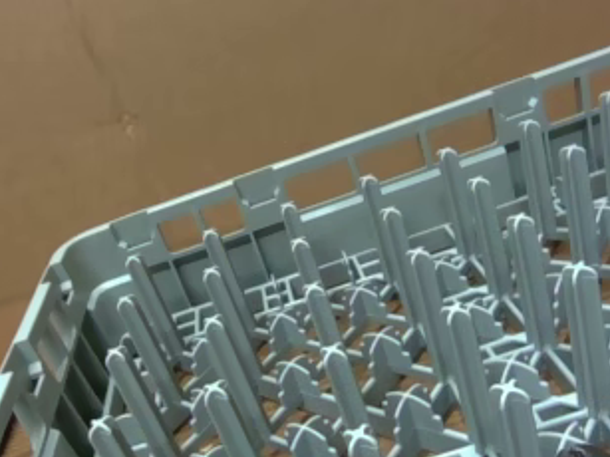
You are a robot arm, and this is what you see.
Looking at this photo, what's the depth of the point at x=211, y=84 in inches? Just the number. 22.5
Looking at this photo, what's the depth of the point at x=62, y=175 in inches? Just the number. 23.5
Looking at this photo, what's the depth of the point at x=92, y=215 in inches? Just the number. 24.2
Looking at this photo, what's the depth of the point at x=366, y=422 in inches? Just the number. 12.4
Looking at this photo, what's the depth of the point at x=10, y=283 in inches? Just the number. 25.1
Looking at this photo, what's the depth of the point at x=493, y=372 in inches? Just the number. 13.8
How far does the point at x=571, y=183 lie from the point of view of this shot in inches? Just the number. 14.7
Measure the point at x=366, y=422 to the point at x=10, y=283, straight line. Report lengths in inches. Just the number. 18.3
